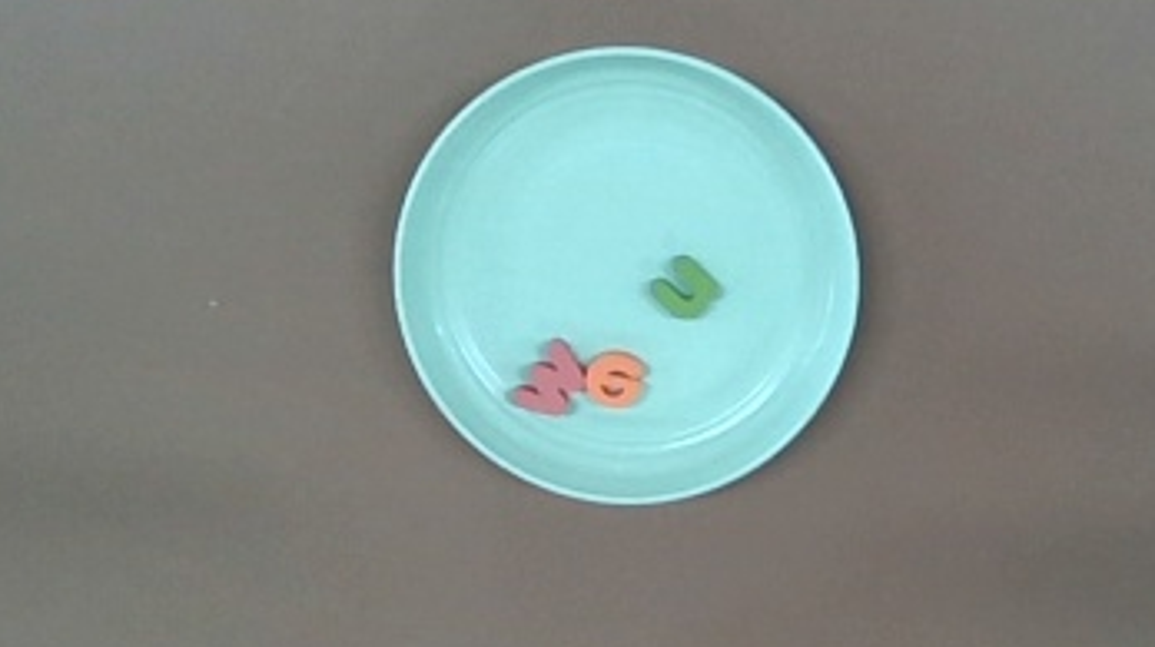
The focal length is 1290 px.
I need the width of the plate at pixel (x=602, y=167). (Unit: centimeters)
19.6 centimeters
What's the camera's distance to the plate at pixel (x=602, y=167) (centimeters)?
55.2 centimeters
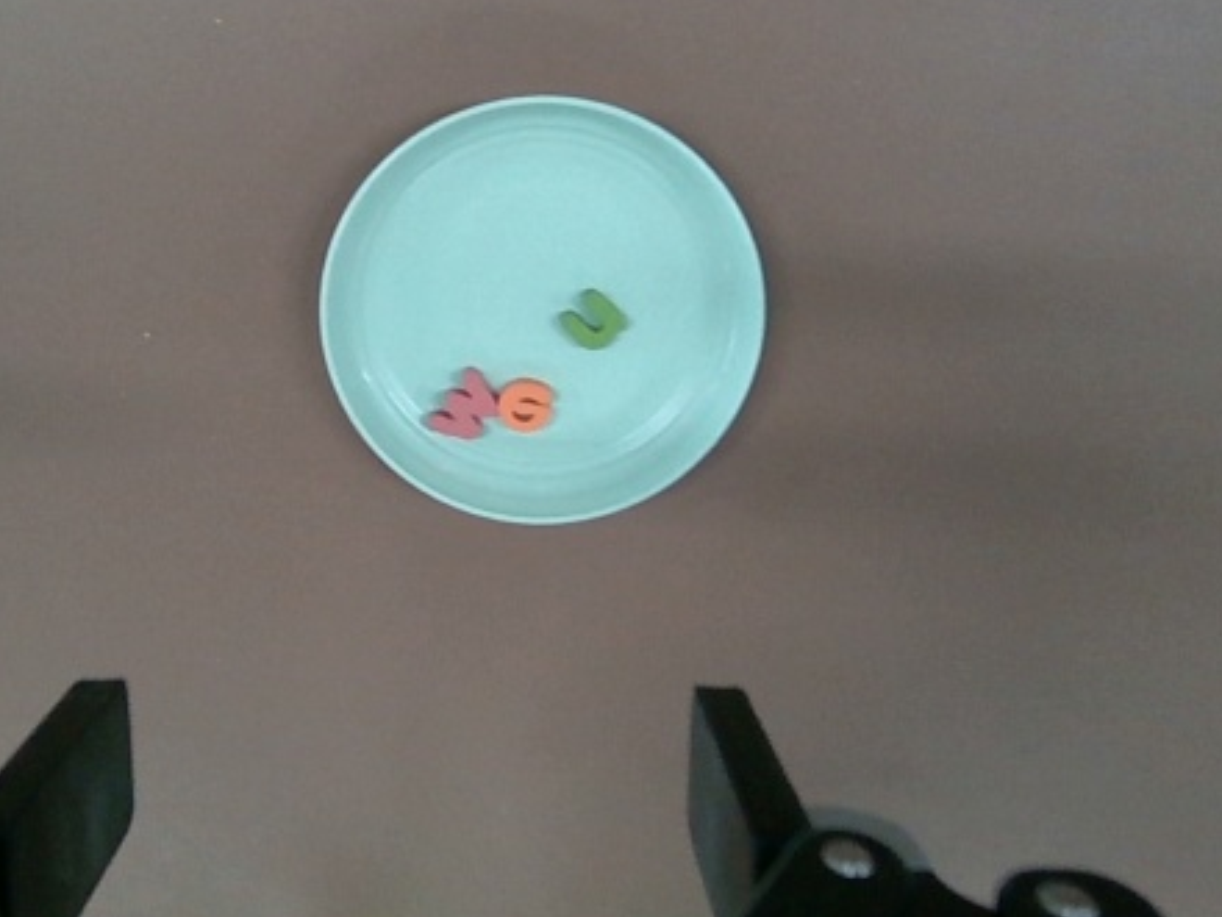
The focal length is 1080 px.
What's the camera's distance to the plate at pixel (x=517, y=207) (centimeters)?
48.5 centimeters
